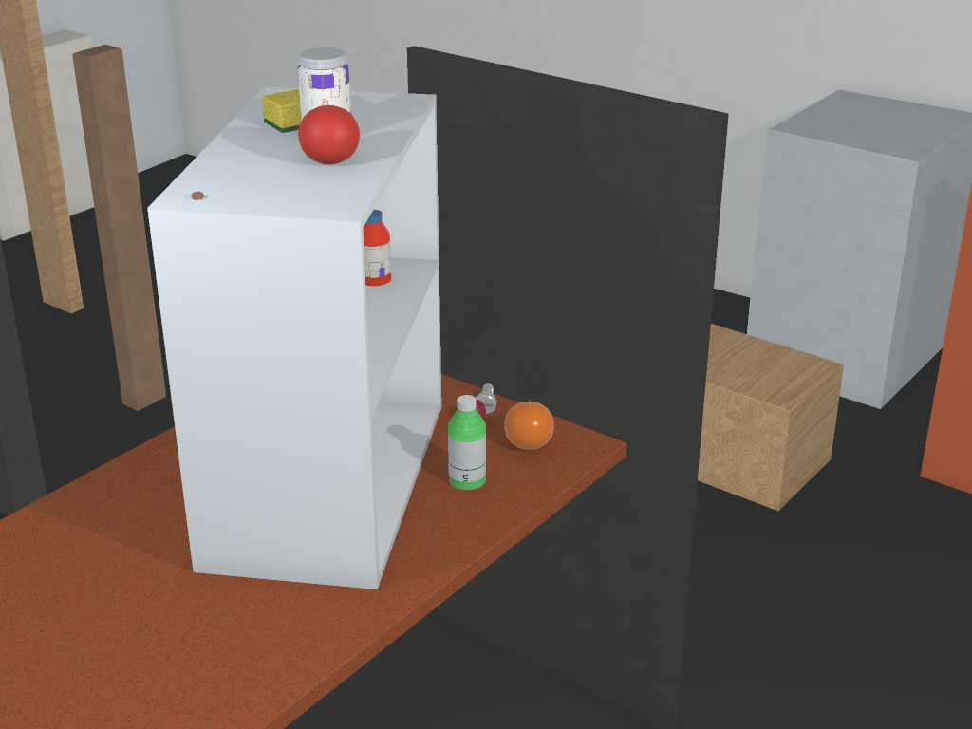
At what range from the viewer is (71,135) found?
5288 millimetres

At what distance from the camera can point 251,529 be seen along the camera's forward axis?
78.09 inches

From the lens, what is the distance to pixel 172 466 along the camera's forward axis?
2.290 meters

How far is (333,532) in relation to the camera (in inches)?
77.35

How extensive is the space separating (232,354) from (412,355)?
59.0 cm

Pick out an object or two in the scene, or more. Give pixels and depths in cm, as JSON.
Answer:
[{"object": "bolt", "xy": [488, 398], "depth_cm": 242.1}]

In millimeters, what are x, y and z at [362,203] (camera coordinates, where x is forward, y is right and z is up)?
(1784, -159, 207)

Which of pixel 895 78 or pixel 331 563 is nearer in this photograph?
pixel 331 563

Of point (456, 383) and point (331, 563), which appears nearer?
point (331, 563)

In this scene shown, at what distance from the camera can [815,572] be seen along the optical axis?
3388 millimetres

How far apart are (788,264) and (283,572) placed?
245.5 centimetres

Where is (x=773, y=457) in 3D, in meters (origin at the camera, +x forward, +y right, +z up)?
(3.558, 0.736, -0.237)

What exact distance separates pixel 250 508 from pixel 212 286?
1.136 ft

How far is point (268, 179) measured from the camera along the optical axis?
186.0 cm

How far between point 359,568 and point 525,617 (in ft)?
3.689

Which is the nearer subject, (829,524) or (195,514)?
(195,514)

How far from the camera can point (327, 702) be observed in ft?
9.795

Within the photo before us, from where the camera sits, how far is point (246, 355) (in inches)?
72.71
